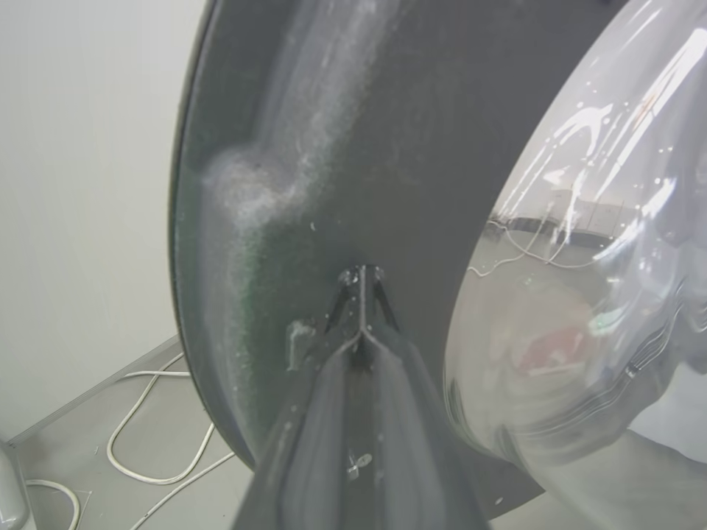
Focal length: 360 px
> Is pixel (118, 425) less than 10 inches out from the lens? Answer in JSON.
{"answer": false}
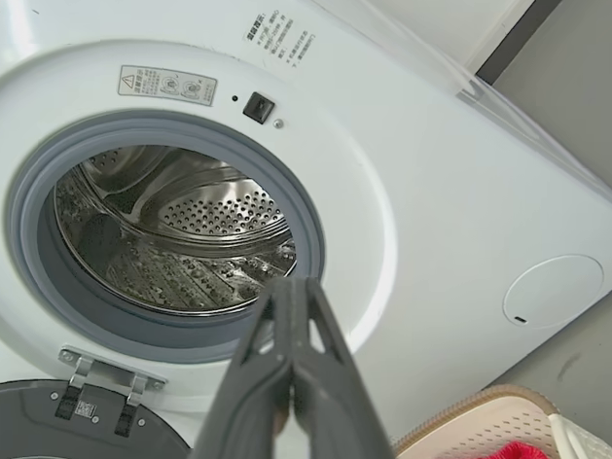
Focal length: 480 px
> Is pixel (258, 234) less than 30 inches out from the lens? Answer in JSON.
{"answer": false}
